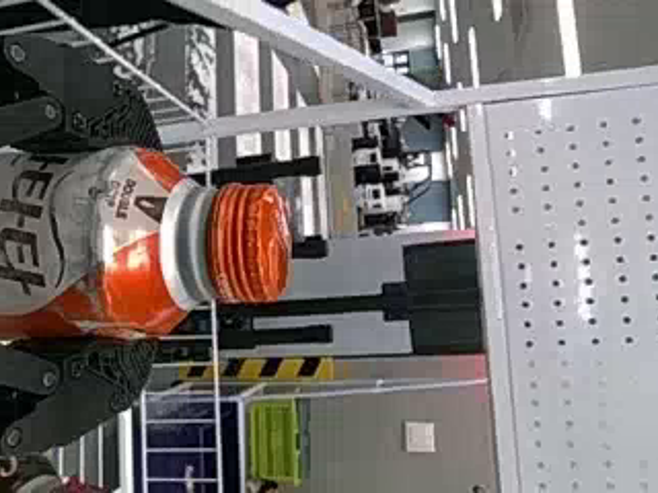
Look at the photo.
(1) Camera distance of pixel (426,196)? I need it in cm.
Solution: 791.8
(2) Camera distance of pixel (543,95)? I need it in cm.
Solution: 37.7
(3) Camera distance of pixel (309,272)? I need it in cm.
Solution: 206.6
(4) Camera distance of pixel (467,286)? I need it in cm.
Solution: 129.3
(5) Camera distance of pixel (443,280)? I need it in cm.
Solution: 131.8
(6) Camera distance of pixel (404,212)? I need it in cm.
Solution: 791.8
